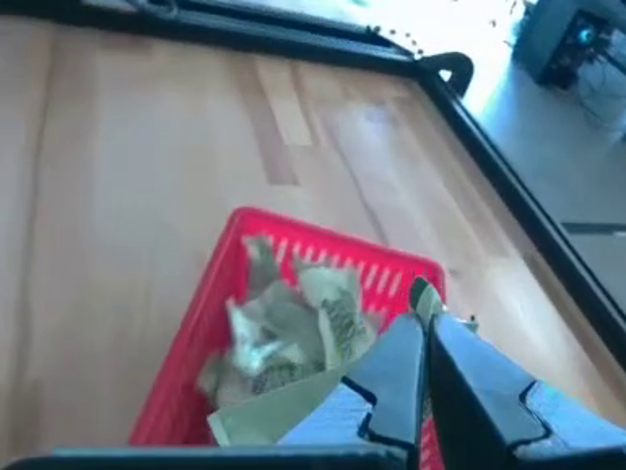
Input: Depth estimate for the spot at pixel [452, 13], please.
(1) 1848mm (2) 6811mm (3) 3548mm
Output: 3
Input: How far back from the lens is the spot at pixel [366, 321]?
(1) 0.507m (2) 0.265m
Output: 2
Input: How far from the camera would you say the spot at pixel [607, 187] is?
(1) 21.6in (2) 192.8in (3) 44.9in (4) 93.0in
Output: 4
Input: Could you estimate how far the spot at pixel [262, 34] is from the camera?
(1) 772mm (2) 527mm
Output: 2
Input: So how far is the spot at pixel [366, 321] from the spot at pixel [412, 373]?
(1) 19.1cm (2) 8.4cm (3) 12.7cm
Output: 1
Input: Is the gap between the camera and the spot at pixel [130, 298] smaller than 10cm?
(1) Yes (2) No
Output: 2
